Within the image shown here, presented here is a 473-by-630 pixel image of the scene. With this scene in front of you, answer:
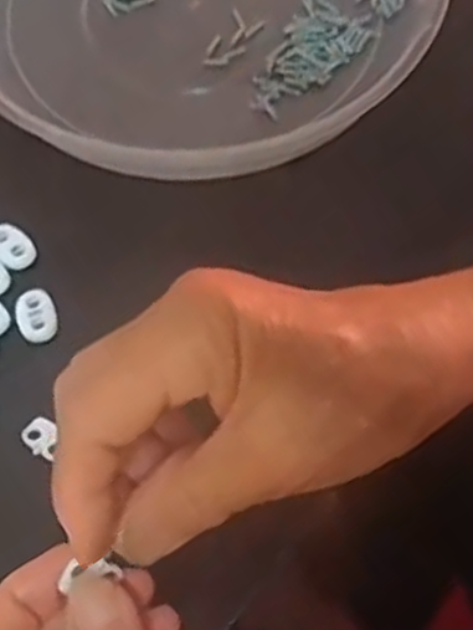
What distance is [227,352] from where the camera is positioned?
8.43 inches

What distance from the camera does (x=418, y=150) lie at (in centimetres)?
43.8

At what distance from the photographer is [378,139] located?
0.438 metres

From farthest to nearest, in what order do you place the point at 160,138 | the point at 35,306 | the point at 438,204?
1. the point at 438,204
2. the point at 160,138
3. the point at 35,306

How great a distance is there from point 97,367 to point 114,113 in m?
0.206

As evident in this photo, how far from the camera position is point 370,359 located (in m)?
0.219

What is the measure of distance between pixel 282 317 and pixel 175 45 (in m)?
0.240

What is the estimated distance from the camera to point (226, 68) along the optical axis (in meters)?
0.407

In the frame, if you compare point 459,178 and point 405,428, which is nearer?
point 405,428

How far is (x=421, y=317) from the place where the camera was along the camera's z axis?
0.758 ft

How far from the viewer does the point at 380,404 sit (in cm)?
22.1

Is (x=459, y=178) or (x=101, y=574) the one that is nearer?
(x=101, y=574)

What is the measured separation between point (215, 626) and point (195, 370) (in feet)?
2.012

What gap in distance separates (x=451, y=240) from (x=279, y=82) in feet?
0.404

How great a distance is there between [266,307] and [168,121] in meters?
0.206

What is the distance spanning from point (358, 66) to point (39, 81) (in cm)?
15.1

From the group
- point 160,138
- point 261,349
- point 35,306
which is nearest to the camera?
point 261,349

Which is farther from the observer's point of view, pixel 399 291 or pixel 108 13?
pixel 108 13

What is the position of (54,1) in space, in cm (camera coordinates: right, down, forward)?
(-9.0, -15.5, 43.0)

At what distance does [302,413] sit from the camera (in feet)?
0.714

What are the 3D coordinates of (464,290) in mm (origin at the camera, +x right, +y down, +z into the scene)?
(65, -7, 242)

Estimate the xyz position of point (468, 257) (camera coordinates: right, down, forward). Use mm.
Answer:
(121, -30, 444)

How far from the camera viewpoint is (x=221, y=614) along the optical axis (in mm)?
785
